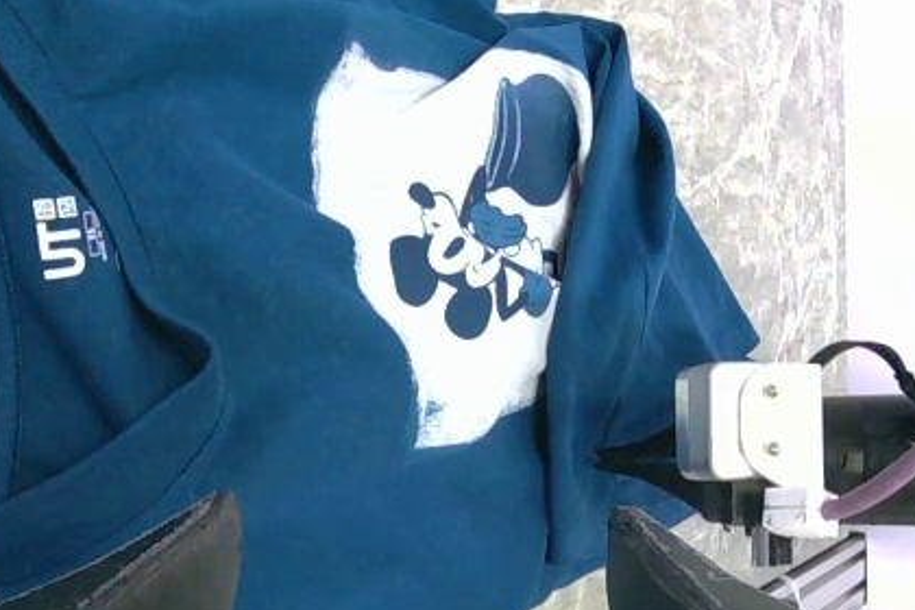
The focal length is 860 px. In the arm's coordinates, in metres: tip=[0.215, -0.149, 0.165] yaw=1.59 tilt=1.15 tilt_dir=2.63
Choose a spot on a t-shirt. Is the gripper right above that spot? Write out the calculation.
T-shirt: pixel (286, 227)
Going straight down, the gripper lands at: (94, 488)
Offset right in the picture: about 0.070 m
Offset up in the picture: about 0.087 m
Picture right, in the arm's axes = (cos(yaw), sin(yaw)) = (cos(1.59), sin(1.59)) = (-0.019, 1.000)
Picture up, in the arm's axes = (-sin(yaw), cos(yaw)) = (-1.000, -0.019)
Move = offset right * picture right + offset up * picture up = 0.070 * (-0.019, 1.000) + 0.087 * (-1.000, -0.019) = (-0.088, 0.068) m
Target = tip + move = (0.215, -0.149) + (-0.088, 0.068) = (0.127, -0.081) m
Length of the move = sqrt((-0.088)^2 + 0.068^2) = 0.111 m
Lined up (within 0.02 m)? 0.111 >= 0.02, so no
